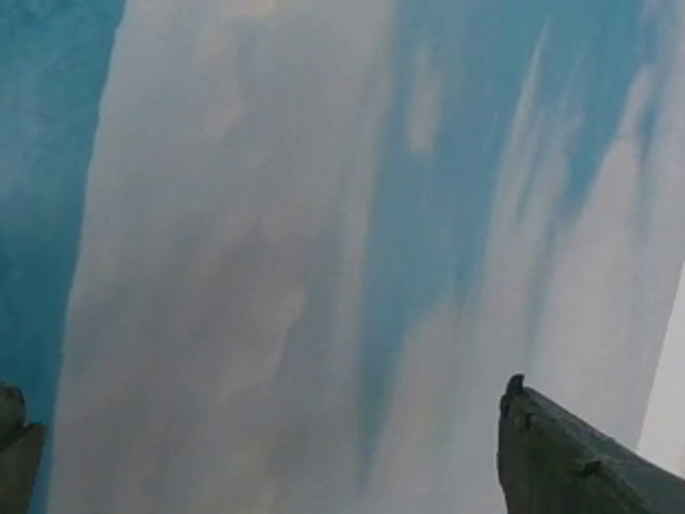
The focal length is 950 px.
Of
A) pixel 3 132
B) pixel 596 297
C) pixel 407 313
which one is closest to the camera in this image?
pixel 3 132

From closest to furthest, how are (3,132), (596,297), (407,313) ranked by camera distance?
(3,132) < (407,313) < (596,297)

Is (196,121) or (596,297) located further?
(596,297)

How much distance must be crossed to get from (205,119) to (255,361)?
5.1 centimetres

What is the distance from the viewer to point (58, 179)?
0.596 feet

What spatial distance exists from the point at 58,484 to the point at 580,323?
0.13 metres

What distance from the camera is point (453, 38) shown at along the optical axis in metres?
0.22

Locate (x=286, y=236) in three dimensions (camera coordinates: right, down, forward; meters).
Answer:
(-0.012, -0.004, 0.199)

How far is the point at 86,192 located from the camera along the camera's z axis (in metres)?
0.18

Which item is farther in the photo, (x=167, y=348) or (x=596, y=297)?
(x=596, y=297)

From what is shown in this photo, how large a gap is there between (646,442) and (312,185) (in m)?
0.11

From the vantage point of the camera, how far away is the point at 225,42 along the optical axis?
7.64 inches

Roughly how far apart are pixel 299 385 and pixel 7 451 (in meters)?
0.08

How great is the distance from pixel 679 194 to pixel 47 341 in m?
0.16

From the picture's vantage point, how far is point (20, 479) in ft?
0.45

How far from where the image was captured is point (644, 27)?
0.776ft

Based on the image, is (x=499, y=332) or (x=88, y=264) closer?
(x=88, y=264)

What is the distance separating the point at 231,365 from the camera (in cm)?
19.5

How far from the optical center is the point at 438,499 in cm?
21.6

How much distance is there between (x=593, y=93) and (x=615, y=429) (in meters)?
0.08

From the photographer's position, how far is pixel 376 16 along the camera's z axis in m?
0.21

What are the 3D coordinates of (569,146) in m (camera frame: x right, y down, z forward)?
(0.053, -0.026, 0.229)

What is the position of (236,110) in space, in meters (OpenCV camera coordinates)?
(-0.022, -0.030, 0.195)
